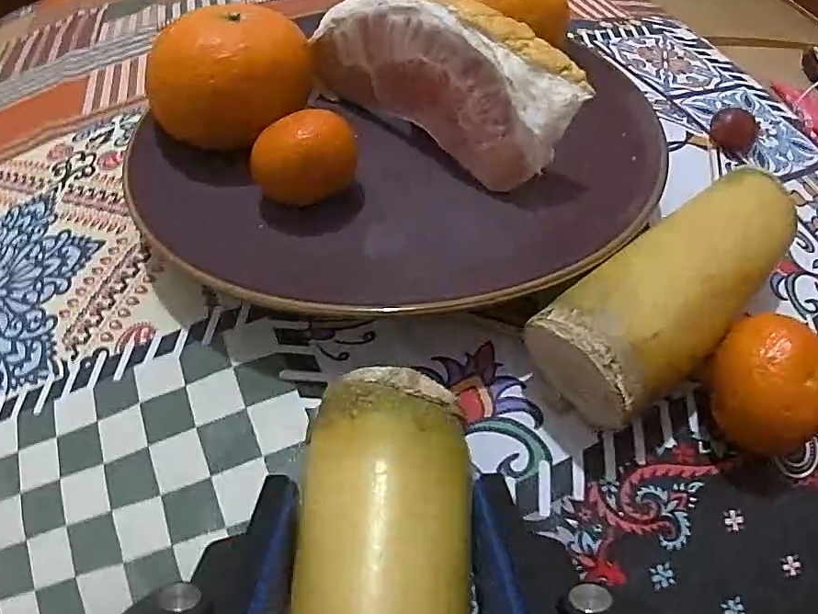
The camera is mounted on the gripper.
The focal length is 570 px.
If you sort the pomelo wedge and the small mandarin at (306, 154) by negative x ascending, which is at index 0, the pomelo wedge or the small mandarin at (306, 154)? the pomelo wedge
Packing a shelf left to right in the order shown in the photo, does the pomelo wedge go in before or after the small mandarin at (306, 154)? after
